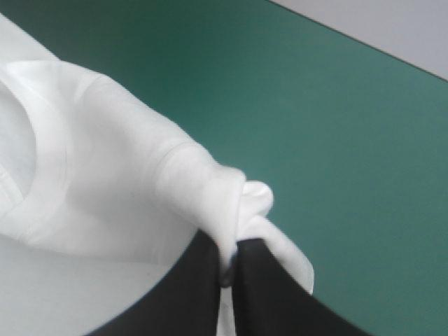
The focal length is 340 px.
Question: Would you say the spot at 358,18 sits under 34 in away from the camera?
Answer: Yes

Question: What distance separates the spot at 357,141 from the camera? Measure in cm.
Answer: 34 cm

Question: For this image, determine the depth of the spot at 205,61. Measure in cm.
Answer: 36 cm

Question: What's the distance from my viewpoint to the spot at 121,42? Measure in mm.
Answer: 365 mm

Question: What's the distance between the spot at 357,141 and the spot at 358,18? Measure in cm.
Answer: 15 cm

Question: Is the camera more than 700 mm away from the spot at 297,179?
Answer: No

